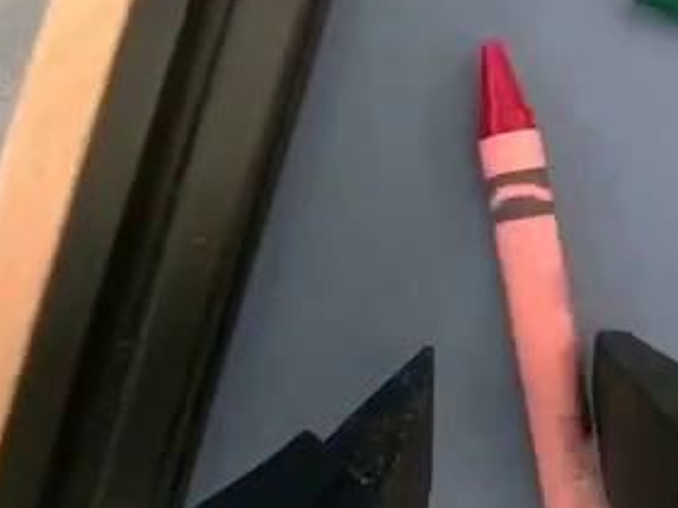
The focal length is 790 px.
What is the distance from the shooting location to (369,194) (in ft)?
0.37

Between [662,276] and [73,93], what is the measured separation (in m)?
0.08

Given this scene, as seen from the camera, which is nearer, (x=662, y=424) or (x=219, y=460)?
(x=662, y=424)

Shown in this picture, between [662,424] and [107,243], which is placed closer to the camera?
[662,424]

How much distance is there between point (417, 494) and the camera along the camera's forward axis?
3.34 inches

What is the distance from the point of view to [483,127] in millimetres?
107

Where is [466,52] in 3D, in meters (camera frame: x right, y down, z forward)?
(0.018, -0.029, 0.111)

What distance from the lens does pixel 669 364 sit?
90 millimetres

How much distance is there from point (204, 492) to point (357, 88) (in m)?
0.06

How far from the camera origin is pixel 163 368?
10.2cm

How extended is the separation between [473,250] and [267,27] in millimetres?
41

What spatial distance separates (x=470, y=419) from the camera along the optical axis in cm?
11.1

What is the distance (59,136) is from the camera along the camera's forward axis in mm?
101

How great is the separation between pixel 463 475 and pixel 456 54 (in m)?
0.06

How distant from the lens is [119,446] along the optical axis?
0.327 ft

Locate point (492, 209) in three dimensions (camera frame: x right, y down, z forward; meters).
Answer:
(0.022, -0.006, 0.108)
